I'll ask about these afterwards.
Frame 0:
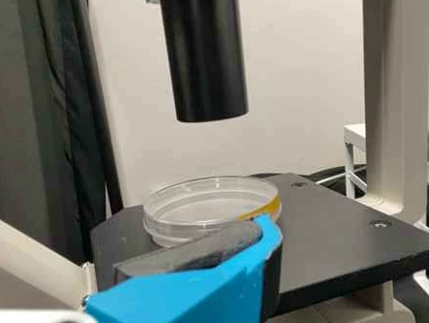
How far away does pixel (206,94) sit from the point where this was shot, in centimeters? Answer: 22.8 centimeters
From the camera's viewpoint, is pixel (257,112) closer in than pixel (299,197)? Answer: no
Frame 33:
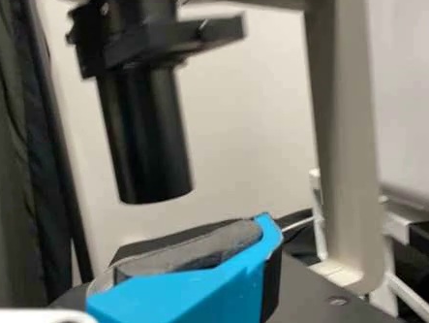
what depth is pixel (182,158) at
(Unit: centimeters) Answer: 22.3 centimeters
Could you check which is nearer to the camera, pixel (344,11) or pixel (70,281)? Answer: pixel (344,11)
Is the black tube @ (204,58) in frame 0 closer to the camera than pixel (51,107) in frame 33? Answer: yes
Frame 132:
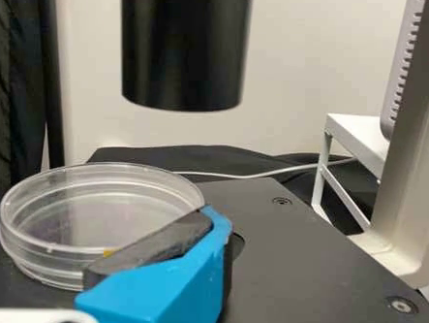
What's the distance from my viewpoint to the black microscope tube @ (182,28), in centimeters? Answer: 12.4 centimeters
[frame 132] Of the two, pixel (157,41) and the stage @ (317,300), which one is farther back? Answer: the stage @ (317,300)
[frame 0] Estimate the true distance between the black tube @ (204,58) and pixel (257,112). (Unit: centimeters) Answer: 60.4 centimeters
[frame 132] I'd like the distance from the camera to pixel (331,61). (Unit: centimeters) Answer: 71.8 centimeters
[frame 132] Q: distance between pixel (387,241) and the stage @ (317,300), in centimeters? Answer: 7.2 centimeters
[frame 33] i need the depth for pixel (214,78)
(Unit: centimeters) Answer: 79.4 centimeters
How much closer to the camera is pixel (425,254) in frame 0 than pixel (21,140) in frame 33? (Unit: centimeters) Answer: 58.0 centimeters
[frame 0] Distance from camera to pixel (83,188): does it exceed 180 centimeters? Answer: no
